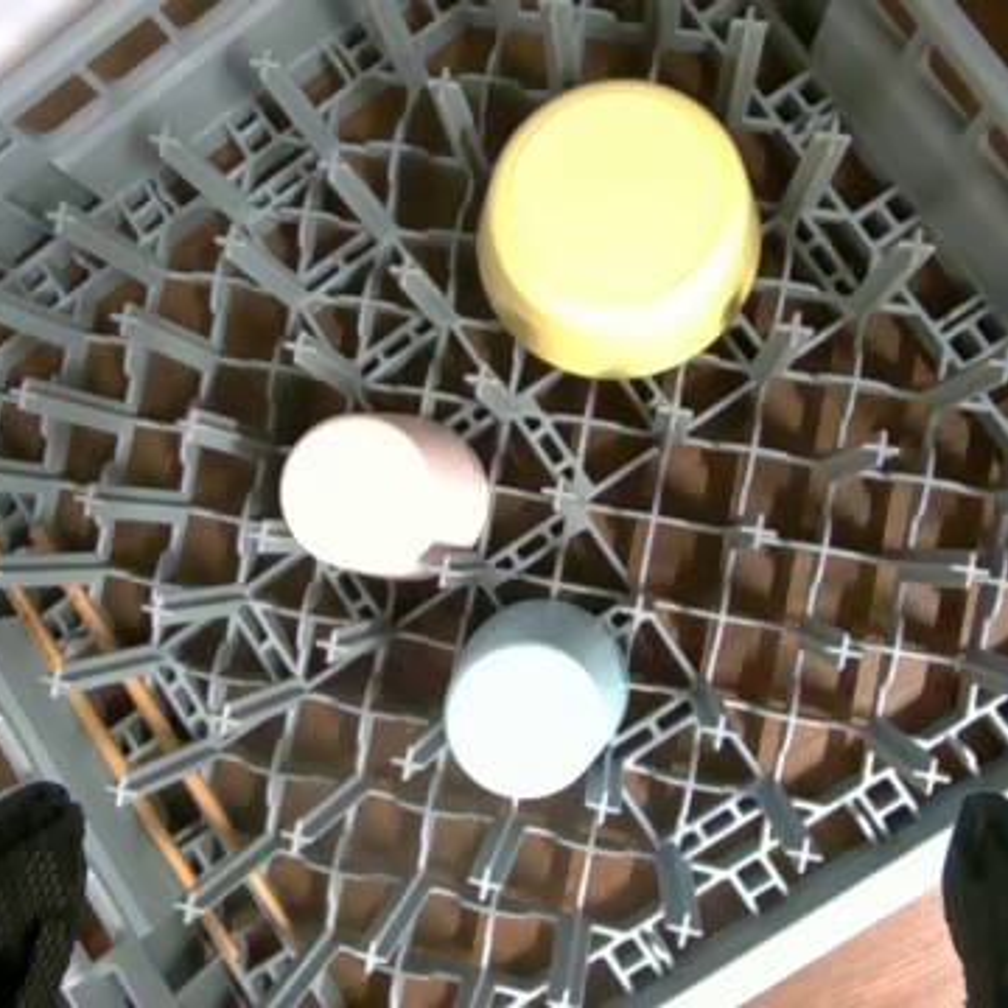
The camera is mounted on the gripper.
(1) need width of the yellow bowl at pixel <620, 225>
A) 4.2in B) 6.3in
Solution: A
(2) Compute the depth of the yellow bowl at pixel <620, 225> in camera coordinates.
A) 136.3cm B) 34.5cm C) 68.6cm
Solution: B
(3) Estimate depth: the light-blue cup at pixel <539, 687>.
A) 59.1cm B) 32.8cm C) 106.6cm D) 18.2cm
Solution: B
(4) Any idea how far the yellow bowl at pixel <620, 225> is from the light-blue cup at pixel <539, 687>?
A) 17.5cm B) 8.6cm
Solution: A
